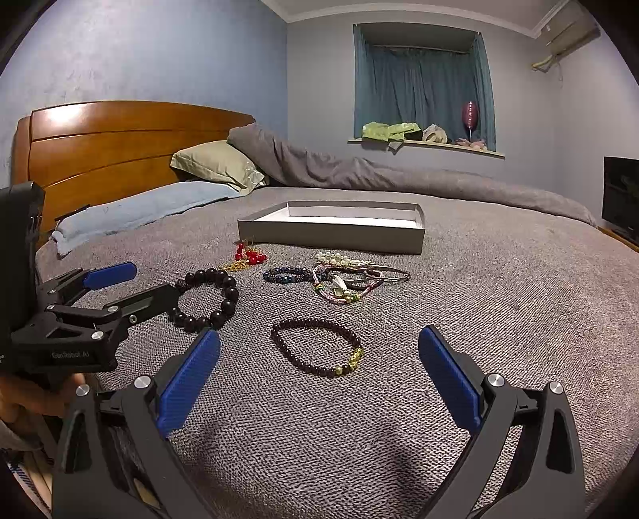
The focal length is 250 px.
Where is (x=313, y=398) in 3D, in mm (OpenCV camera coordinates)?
(-4, 92, 145)

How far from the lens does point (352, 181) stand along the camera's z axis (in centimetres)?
102.8

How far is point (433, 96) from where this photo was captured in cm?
229.1

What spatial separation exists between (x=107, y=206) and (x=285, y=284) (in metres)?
0.689

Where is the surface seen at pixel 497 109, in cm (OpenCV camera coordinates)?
(179.3, -151.0, 163.8)

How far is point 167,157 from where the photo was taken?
40.14 inches

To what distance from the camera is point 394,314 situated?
0.655ft

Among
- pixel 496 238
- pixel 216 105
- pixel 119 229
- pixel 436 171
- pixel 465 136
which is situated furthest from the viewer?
pixel 465 136

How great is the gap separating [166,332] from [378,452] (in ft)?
0.692

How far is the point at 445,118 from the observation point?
7.711 feet

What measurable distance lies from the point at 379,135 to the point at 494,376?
247.7 centimetres

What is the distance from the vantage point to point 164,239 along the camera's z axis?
437 mm

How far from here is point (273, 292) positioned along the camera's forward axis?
233 mm

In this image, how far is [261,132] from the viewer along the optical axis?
115.6 centimetres

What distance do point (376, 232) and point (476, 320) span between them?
179 mm

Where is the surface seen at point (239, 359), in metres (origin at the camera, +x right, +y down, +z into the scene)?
(-0.063, 0.079, 0.176)

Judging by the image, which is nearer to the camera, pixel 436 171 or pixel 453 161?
pixel 436 171

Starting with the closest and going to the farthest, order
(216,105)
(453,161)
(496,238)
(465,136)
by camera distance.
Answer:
(496,238) → (216,105) → (453,161) → (465,136)

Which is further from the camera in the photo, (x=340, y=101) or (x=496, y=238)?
(x=340, y=101)

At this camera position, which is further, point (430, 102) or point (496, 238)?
point (430, 102)

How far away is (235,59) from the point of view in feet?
4.631

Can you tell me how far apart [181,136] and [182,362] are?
4.704 ft
